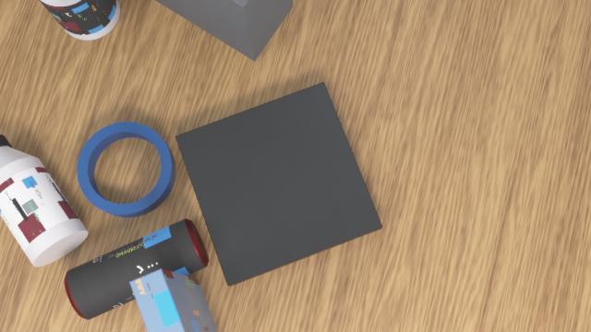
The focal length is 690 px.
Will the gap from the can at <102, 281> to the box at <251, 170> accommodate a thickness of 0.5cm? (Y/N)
Y
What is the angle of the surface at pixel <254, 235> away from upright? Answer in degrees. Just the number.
90
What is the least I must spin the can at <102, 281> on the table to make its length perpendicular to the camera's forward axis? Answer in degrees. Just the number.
24
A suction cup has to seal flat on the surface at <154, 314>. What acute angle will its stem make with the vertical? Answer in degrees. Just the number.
0
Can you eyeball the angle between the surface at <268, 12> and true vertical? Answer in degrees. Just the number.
0
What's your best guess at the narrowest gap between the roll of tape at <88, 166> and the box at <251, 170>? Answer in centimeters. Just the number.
1.0
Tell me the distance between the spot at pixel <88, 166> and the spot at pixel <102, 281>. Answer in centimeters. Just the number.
12.7
